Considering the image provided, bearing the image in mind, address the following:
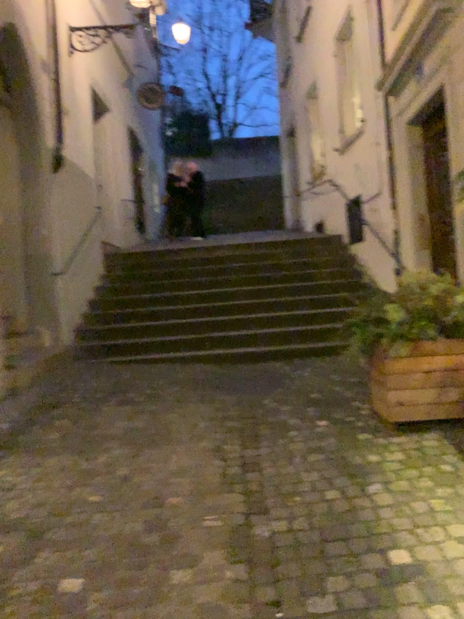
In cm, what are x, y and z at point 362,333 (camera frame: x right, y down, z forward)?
(84, 20, 329)

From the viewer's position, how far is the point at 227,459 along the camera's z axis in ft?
10.1

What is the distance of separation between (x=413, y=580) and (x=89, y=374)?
3655 millimetres

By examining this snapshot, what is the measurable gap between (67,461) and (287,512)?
57.8 inches

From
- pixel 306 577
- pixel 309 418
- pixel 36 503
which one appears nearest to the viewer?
pixel 306 577

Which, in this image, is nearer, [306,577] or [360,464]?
[306,577]

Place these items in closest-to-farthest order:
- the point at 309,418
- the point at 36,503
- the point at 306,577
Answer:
the point at 306,577
the point at 36,503
the point at 309,418

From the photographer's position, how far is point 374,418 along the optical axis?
3.39m

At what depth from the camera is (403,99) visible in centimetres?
460

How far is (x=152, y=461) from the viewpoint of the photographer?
10.2 ft

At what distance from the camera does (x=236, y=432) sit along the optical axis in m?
3.49

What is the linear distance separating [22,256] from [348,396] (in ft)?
9.89

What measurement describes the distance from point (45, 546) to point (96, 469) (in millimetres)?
761

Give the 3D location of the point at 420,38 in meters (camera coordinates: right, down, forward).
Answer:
(1.49, -2.07, 4.06)

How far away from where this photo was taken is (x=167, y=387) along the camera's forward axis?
4598 millimetres

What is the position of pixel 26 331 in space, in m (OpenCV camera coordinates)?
(-1.80, 0.25, 4.56)

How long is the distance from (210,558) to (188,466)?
0.88m

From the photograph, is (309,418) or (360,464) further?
(309,418)

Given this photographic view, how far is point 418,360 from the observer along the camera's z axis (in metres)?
3.05

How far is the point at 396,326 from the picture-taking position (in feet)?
10.4

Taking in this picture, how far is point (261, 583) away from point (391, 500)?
0.77m

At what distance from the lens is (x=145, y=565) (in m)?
2.11
